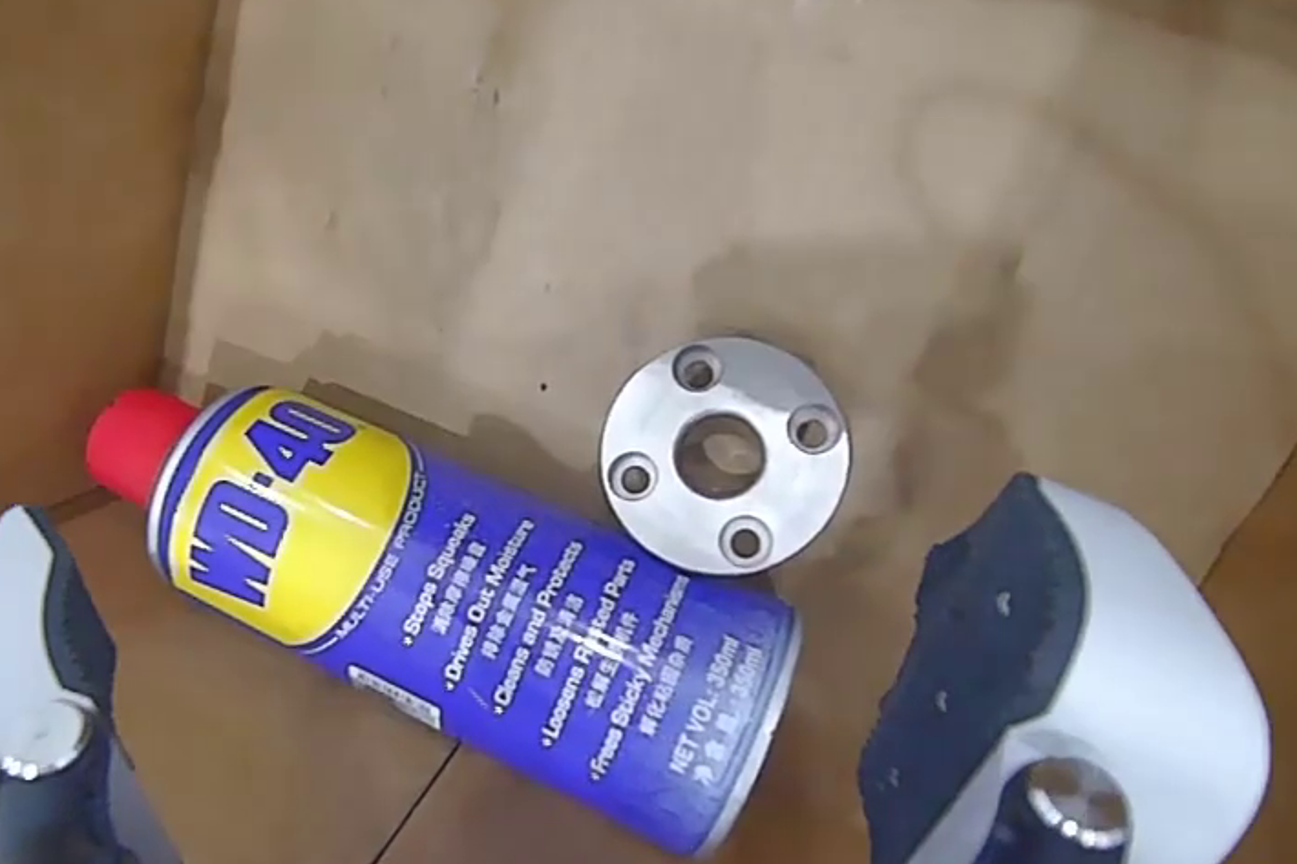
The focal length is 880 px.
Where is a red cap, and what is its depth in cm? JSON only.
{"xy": [143, 424], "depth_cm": 23.7}
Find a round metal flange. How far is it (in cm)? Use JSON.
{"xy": [727, 452], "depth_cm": 20.4}
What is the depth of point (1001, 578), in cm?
8.9
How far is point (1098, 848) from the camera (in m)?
0.06
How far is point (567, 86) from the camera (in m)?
0.21
